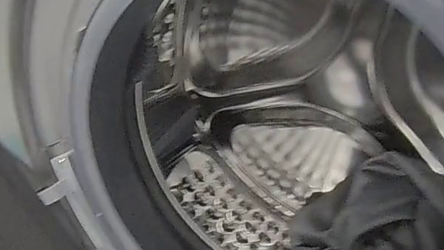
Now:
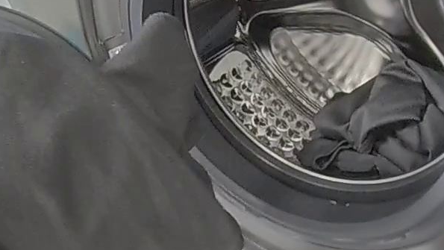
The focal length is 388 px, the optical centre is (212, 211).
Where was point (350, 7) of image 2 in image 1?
[315, 99]
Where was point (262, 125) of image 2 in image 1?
[229, 231]
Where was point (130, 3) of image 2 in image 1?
[74, 103]
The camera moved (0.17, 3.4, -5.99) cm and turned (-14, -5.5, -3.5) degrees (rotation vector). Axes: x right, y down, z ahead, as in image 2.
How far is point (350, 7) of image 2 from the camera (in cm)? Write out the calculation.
In image 1: (315, 99)
Lens distortion: too large to triangulate
Estimated depth ~ 47.3 cm
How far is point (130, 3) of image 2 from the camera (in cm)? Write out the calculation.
In image 1: (74, 103)
Lens distortion: too large to triangulate
Estimated depth ~ 32.0 cm
